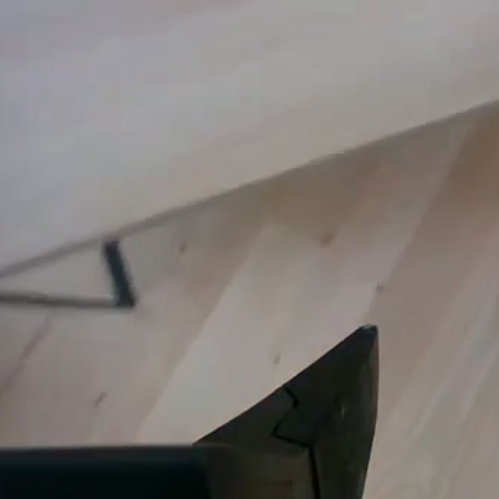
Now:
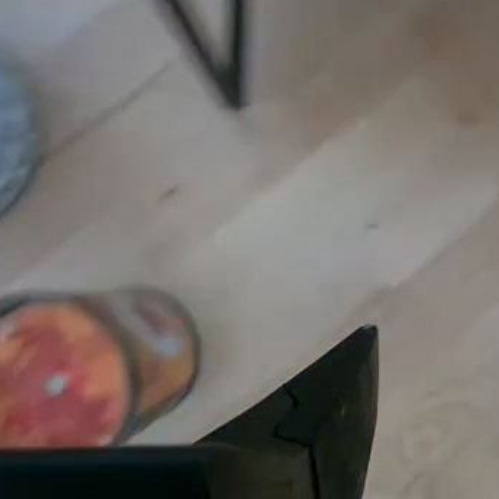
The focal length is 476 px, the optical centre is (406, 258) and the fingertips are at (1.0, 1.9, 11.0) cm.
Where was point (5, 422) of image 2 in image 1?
out of view
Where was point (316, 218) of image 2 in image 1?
[229, 368]
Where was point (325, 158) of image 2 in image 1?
[219, 316]
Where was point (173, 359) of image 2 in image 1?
out of view
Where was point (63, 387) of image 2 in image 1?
out of view
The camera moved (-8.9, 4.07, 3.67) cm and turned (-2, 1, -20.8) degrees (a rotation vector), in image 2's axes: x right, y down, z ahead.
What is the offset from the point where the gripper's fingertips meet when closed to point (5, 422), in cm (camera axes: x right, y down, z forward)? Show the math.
Match in image 1: out of view, so can't triangulate
Estimated depth ≈ 18.3 cm
Right of the camera ≈ -15.7 cm
Down from the camera ≈ 6.4 cm
From the fingertips = (right, down, depth) - fingertips = (-15.7, 6.4, 18.3) - (1.0, 1.9, 11.0) = (-16.7, 4.5, 7.3) cm
Is that point where the fingertips would close? no
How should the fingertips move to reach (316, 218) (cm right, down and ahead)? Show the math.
Match in image 1: (229, 368)
Lens distortion: small
Corrected for the turn = (229, 368) rotated by (2, -1, 20.8) degrees = (196, 280)
Parallax in x = 196 - 316 = -120 px
Pixels from centre = 196 - 406 = -210 px
Depth = (focal length * move right - pixels from centre * move ahead) / parallax = (476 * (-8.9) - (-210) * 3.67) / (-120) = (-4236.4 - (-770.7)) / (-120) = -3465.7 / (-120) = 28.9 cm
Right of the camera = (x - centre x) * depth / focal length = (316 - 406) * 28.9 / 476 = -5.5 cm
Down from the camera = (y - centre y) * depth / focal length = (218 - 258) * 28.9 / 476 = -2.4 cm
From the fingertips = (right, down, depth) - fingertips = (-5.5, -2.4, 28.9) - (1.0, 1.9, 11.0) = (-6.5, -4.3, 17.9) cm
Is that point where the fingertips would close? no
